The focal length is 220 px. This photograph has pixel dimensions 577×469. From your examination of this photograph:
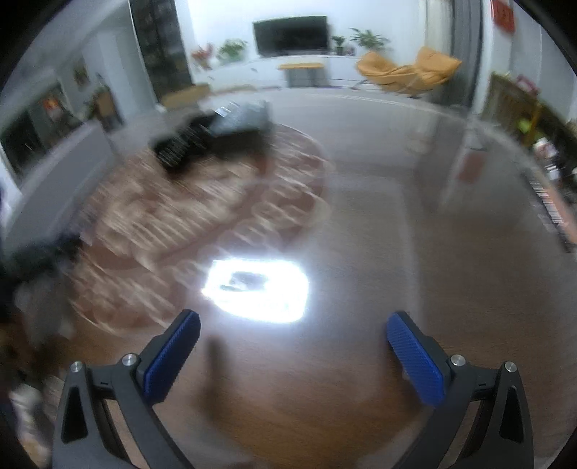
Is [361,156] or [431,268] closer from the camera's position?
[431,268]

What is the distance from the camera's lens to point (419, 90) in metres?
1.187

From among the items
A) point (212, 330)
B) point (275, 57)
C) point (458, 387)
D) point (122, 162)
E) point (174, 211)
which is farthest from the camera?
point (275, 57)

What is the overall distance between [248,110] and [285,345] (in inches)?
9.84

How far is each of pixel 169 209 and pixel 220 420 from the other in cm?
17.8

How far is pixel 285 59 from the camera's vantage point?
74.66 inches

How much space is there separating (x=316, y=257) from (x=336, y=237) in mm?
21

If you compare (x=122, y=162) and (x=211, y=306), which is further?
(x=122, y=162)

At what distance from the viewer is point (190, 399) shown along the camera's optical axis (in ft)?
0.301

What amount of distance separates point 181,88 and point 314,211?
3574 mm

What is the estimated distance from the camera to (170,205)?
18.7cm

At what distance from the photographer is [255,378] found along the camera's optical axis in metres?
0.099

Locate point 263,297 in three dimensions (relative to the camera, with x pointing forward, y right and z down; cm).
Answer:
(12.6, -1.6, 2.8)

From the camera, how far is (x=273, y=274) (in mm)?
135

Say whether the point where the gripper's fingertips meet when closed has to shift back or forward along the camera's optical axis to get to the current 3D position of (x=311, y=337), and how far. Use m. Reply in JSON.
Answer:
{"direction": "back", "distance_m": 0.019}

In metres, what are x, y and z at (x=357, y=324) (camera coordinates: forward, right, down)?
(0.112, 0.036, 0.041)

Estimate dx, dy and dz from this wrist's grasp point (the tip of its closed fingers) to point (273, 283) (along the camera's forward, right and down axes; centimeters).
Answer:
(0.2, -1.2, -1.6)

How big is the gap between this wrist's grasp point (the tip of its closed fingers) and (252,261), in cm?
4.0

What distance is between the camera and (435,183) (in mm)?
174

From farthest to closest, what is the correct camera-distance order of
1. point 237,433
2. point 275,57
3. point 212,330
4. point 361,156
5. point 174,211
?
point 275,57, point 361,156, point 174,211, point 212,330, point 237,433

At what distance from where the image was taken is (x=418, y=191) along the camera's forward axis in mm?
169

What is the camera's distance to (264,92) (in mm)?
399

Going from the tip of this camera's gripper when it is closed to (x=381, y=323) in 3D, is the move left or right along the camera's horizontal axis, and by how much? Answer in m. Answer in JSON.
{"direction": "right", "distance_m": 0.048}

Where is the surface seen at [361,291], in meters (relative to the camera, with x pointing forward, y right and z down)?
(0.122, 0.041, 0.025)

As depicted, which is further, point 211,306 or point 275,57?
point 275,57

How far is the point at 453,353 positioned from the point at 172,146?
30.8 centimetres

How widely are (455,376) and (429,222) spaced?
0.126 meters
